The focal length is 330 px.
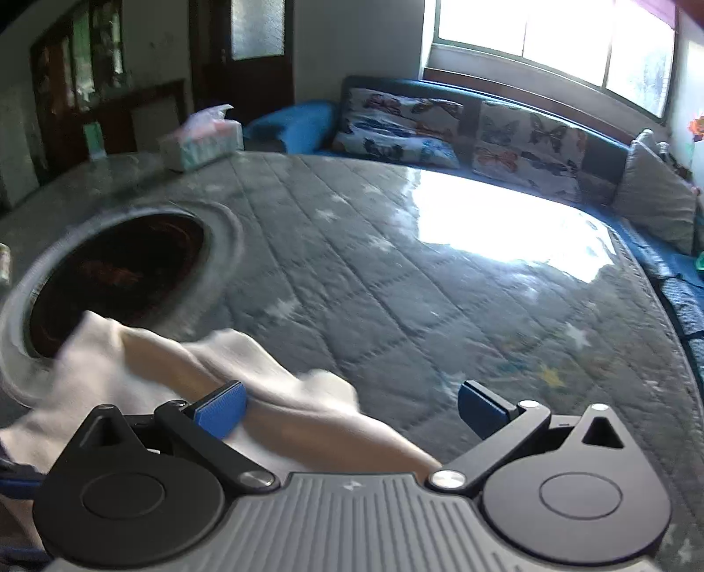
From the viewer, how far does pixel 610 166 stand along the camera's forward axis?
4.177ft

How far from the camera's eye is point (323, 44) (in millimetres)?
1485

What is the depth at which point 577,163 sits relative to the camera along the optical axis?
4.318ft

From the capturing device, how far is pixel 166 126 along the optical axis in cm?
202.7

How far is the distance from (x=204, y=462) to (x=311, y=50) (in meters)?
2.16

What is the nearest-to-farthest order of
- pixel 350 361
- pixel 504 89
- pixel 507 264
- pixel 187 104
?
pixel 350 361, pixel 507 264, pixel 504 89, pixel 187 104

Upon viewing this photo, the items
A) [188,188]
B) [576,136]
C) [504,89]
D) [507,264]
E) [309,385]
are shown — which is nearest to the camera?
[309,385]

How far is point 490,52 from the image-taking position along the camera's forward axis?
5.612 feet

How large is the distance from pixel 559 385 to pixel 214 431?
8.45 inches

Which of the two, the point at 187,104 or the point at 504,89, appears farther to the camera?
the point at 187,104

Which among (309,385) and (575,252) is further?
(575,252)

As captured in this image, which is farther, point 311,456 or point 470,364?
point 470,364

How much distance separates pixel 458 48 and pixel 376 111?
1082 millimetres

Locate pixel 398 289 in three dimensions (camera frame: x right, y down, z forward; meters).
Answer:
(0.037, -0.012, 0.258)

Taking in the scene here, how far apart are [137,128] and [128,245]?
2.80 m

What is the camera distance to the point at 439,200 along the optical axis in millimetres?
383

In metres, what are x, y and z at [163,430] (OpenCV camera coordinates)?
(-0.052, 0.034, 0.074)

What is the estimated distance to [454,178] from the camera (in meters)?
0.45

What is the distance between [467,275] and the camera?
276 mm

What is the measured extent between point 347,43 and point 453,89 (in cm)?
68.2

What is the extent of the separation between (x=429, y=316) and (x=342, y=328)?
2.57 inches

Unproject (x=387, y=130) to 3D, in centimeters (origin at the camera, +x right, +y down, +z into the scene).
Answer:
(17.3, -85.4, 143.7)

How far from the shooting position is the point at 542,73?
63.32 inches
